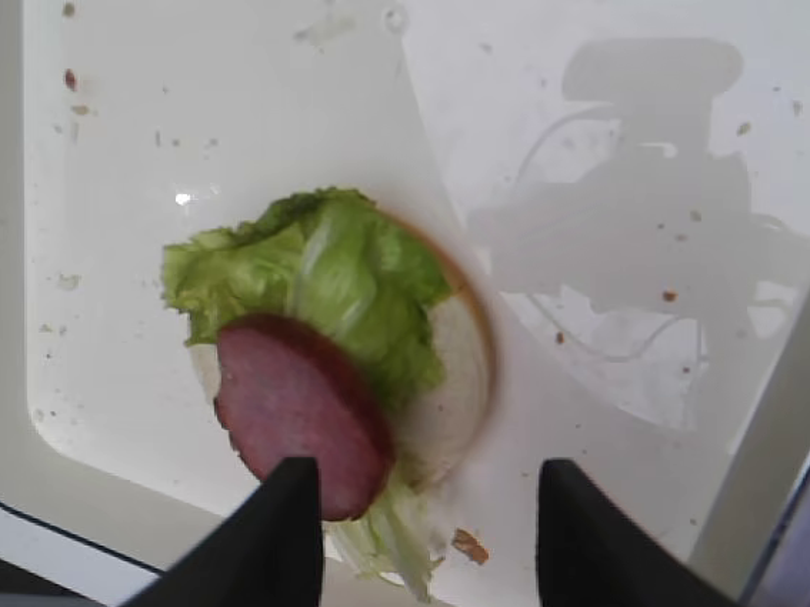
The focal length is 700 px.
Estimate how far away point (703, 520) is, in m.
0.198
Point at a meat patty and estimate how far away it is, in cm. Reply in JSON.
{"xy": [292, 399], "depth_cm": 17.5}
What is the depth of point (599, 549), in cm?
8.7
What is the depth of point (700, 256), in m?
0.173
